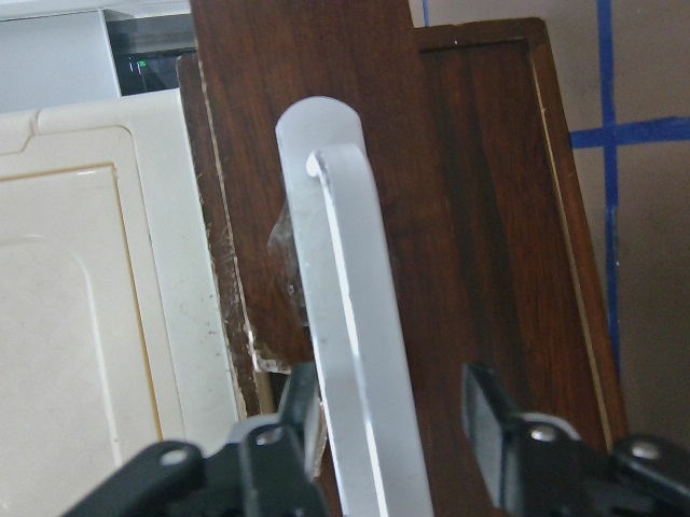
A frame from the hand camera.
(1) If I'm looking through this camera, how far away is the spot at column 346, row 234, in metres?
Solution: around 0.142 metres
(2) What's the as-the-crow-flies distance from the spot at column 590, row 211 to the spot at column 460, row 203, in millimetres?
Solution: around 73 millimetres
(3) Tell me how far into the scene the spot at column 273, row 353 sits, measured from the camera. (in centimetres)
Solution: around 17.7 centimetres
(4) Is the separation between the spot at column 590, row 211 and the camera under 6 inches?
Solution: nope
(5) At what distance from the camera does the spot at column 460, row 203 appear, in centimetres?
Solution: around 27.4 centimetres
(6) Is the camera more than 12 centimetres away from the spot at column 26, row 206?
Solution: yep
